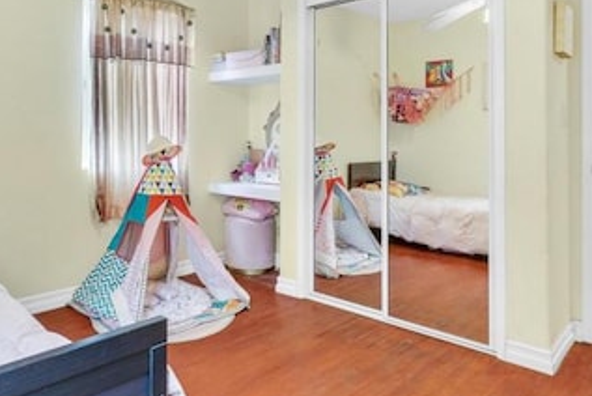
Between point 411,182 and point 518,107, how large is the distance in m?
0.78

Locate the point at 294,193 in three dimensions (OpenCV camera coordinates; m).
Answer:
(-0.04, -0.05, 3.64)

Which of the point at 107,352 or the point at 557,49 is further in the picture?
the point at 557,49

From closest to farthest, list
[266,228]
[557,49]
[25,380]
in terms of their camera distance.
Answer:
[25,380], [557,49], [266,228]

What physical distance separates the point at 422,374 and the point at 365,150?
4.45 ft

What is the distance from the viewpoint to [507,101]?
8.96ft

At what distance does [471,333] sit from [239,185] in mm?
1903

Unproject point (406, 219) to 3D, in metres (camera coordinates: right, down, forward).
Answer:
(0.66, 0.11, 3.34)

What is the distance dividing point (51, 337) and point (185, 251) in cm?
240

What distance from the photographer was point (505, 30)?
2684mm

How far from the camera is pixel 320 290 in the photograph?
145 inches

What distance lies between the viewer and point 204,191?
4.16 metres

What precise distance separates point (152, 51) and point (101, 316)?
1857 mm

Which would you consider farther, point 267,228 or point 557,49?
point 267,228

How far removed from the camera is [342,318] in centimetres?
335

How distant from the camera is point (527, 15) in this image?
261 cm

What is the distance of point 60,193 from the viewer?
3.14 m

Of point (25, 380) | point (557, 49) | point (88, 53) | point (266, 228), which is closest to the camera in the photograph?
point (25, 380)

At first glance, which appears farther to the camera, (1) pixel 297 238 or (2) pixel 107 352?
(1) pixel 297 238

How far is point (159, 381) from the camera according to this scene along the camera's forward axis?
1.35 meters

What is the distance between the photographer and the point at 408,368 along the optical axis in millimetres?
2724

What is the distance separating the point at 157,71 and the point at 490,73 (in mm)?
2187

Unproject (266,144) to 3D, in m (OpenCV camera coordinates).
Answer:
(-0.29, -0.48, 4.41)
